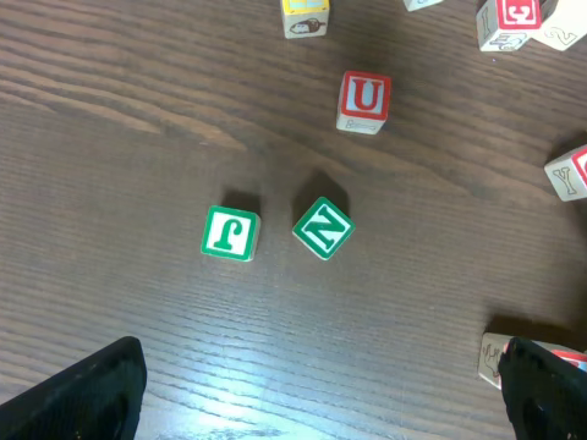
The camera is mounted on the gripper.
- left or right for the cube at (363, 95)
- Confirmed: right.
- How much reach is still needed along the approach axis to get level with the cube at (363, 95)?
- That'd be 0.193 meters.
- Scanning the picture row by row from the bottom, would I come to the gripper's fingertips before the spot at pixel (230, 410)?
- No.
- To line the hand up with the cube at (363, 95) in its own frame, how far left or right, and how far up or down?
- Move 0.029 meters to the right and 0.032 meters up.
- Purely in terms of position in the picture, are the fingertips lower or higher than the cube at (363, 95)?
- The fingertips are lower in the picture.
